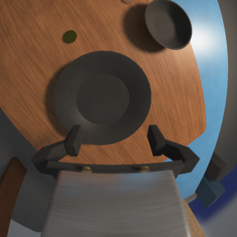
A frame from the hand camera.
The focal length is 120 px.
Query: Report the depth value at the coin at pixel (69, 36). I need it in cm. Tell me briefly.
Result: Roughly 14.5 cm.
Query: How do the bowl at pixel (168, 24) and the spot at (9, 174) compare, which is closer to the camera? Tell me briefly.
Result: The bowl at pixel (168, 24), it seems.
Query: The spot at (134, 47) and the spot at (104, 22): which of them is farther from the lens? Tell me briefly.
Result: the spot at (134, 47)
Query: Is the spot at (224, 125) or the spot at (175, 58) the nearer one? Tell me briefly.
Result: Going with the spot at (175, 58).
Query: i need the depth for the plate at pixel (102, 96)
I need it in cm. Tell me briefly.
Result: Its depth is about 19.6 cm.
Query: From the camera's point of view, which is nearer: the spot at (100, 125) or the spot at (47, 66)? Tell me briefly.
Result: The closer one is the spot at (47, 66).
